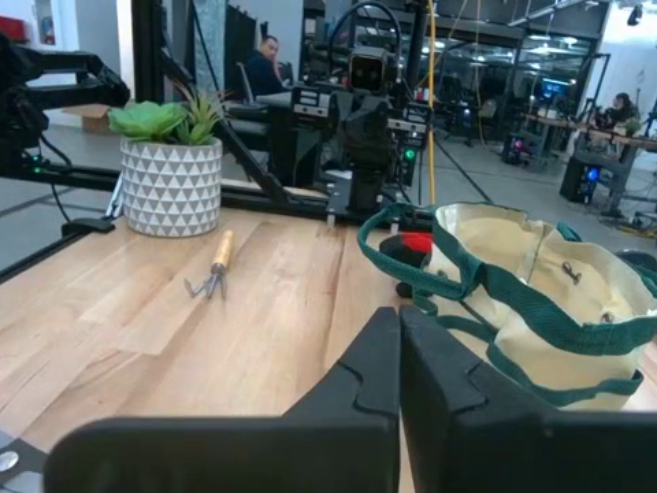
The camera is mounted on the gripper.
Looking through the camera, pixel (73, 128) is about 517 cm away.
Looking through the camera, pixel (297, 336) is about 42 cm away.
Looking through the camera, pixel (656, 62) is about 474 cm away.
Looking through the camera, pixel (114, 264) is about 52 cm away.
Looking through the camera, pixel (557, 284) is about 35 cm away.
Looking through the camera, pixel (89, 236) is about 59 cm away.
